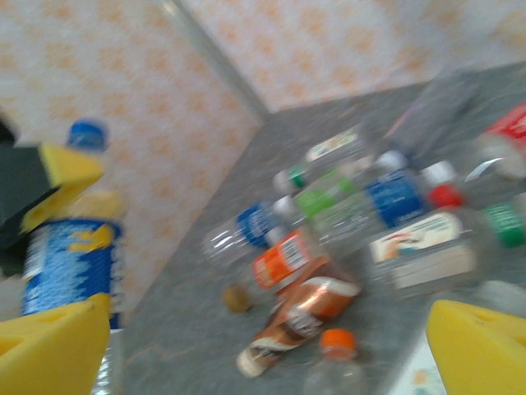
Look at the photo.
If a point cloud filter discards everything beyond a cutoff distance, which of the red cap at (445, 195) or the bottle at (256, 228) could survive while the other is cut? -> the red cap
A tight bounding box around the red cap at (445, 195) must grow to also include the bottle at (256, 228). Which side edge has to be pushed outward, the left or right one? -> left
If you ran np.fliplr on the photo, which side would the red cap at (445, 195) appear on, left or right? -> left
